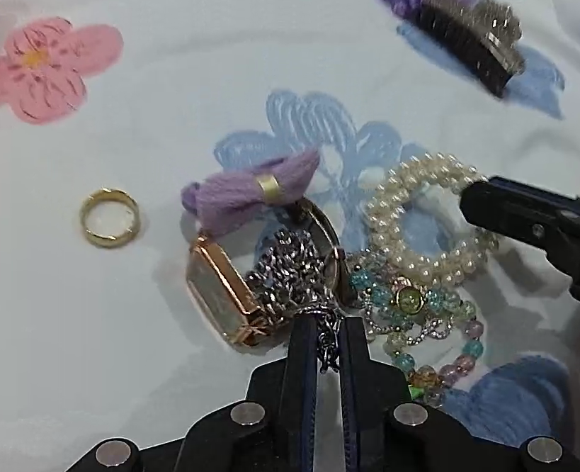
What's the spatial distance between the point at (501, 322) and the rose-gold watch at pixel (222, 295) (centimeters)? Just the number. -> 11.9
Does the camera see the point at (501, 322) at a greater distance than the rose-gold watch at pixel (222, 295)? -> Yep.
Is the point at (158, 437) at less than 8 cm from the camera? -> Nope.
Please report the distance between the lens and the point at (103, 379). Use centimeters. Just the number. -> 12.9
